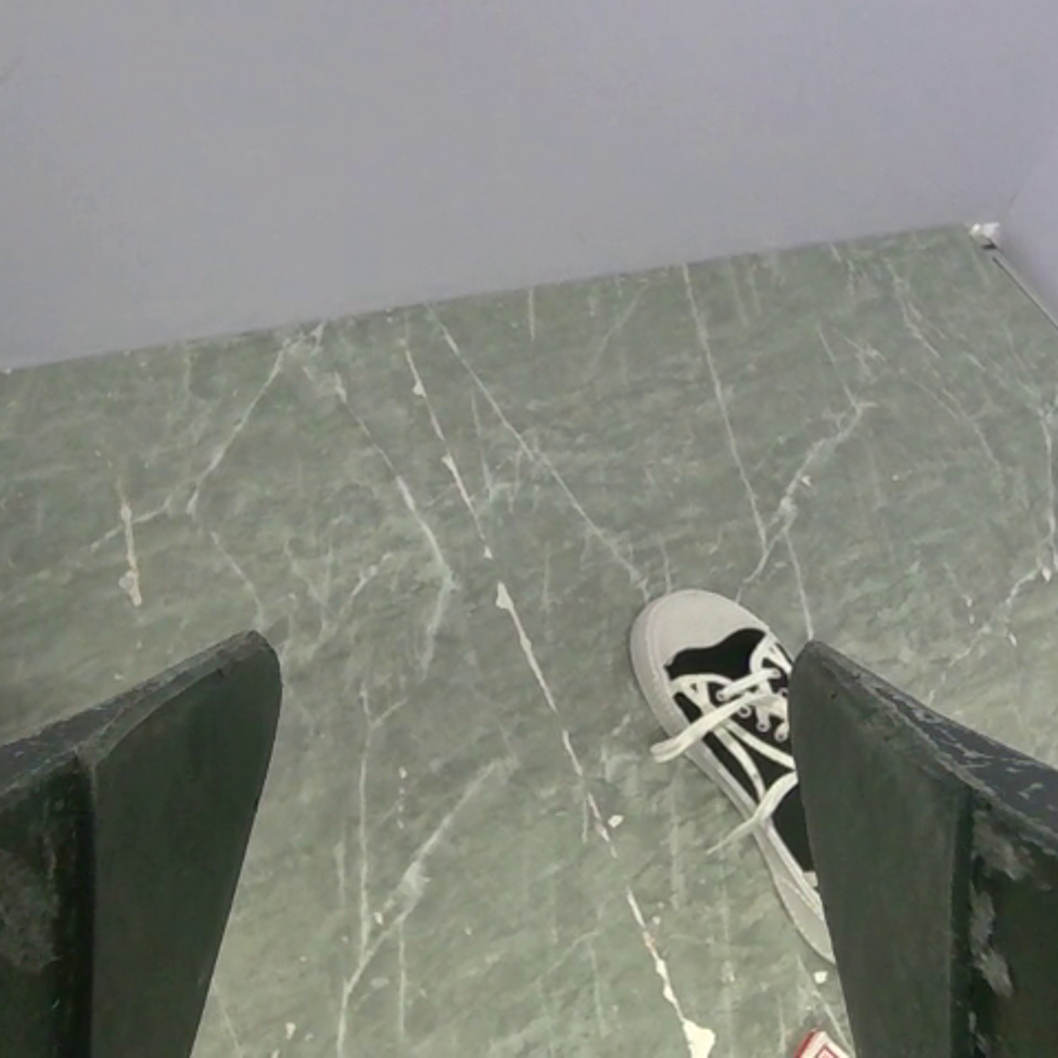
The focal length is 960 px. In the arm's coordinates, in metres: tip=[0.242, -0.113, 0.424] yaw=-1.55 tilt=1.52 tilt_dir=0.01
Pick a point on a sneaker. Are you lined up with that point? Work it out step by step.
Sneaker: at (713, 666)
Spot straight below the gripper: (431, 1042)
Gap right in the picture ≈ 0.151 m
Gap up in the picture ≈ 0.205 m
Picture right, in the arm's axes = (cos(yaw), sin(yaw)) = (cos(-1.55), sin(-1.55)) = (0.021, -1.000)
Picture up, in the arm's axes = (-sin(yaw), cos(yaw)) = (1.000, 0.021)
Move = gap right × picture right + gap up × picture up = 0.151 × (0.021, -1.000) + 0.205 × (1.000, 0.021) = (0.208, -0.147) m
Goal = tip + move = (0.242, -0.113) + (0.208, -0.147) = (0.450, -0.260) m
Length of the move = √(0.208² + (-0.147)²) = 0.255 m
Lined up (within 0.02 m)? 0.255 ≥ 0.02, so no
